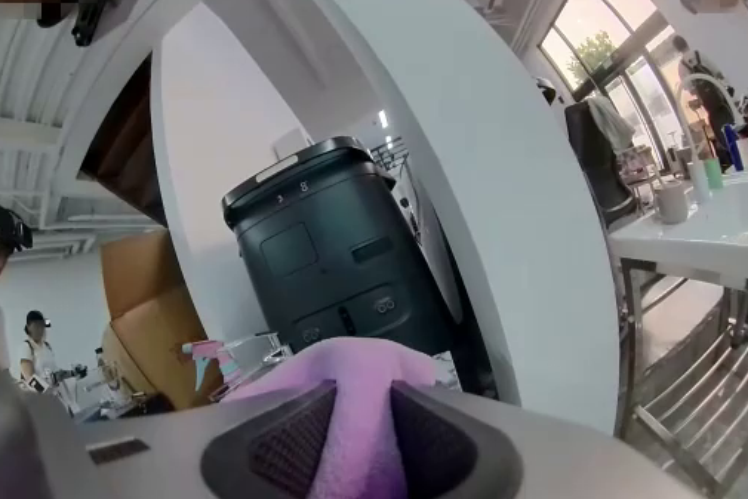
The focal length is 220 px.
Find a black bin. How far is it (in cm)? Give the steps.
Pixel: (322, 250)
Opposite edges: (259, 303), (414, 236)
Apparent span = sqrt((414 - 259)^2 + (303 - 236)^2) = 169 px
Actual span: about 51.0 cm
Distance = focal length * actual span / apparent span = 220 * 51.0 / 169 = 66.4 cm
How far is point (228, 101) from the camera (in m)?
1.18
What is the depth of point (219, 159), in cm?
95.5
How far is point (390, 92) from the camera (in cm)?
33.0
